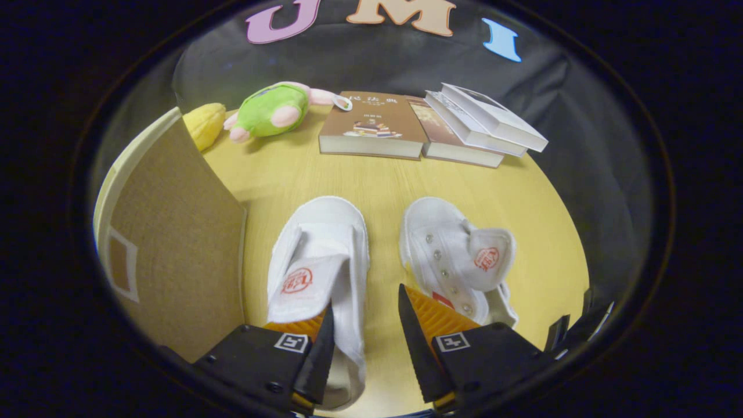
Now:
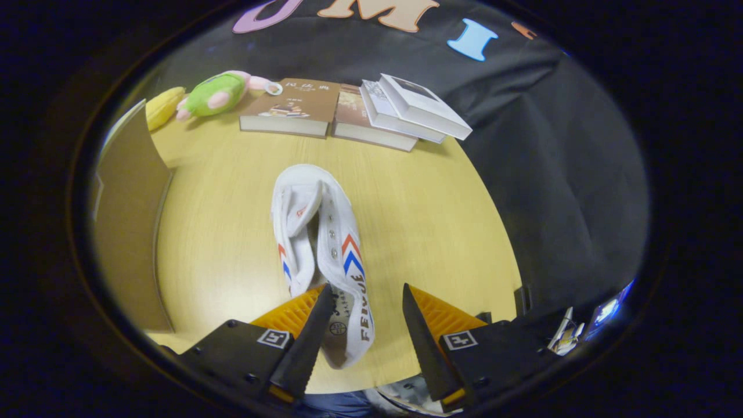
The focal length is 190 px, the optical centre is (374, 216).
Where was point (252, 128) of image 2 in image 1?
[336, 150]
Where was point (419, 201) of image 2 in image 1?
[517, 221]
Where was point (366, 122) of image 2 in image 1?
[457, 140]
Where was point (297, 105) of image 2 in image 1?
[380, 122]
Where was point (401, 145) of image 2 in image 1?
[490, 162]
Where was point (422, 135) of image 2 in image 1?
[507, 150]
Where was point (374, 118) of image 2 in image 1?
[466, 135]
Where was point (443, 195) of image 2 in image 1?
[532, 212]
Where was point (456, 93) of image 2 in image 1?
[508, 97]
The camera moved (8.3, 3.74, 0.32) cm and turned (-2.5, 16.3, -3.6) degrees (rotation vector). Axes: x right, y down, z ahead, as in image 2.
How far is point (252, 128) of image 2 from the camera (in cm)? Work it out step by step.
Same point in image 1: (336, 150)
Lens distortion: too large to triangulate
Depth by eye ≈ 24.4 cm
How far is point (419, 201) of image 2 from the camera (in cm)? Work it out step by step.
Same point in image 1: (517, 221)
Lens distortion: too large to triangulate
Depth by eye ≈ 30.3 cm
